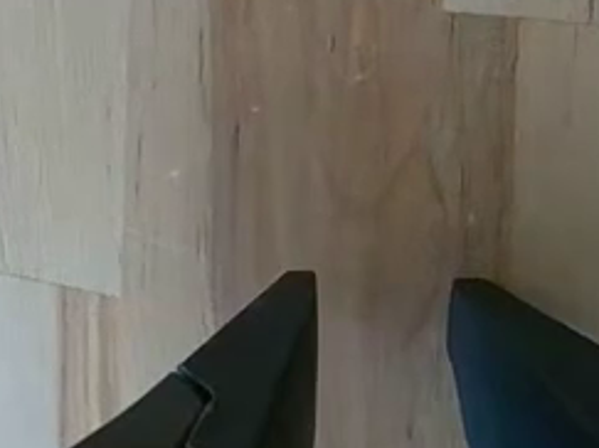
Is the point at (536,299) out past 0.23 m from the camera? no
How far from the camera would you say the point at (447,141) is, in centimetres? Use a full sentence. The depth of the point at (447,141) is 10.4 cm.
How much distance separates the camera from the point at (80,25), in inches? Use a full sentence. The distance from the camera to the point at (80,25) is 4.5 in.
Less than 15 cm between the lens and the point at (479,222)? yes
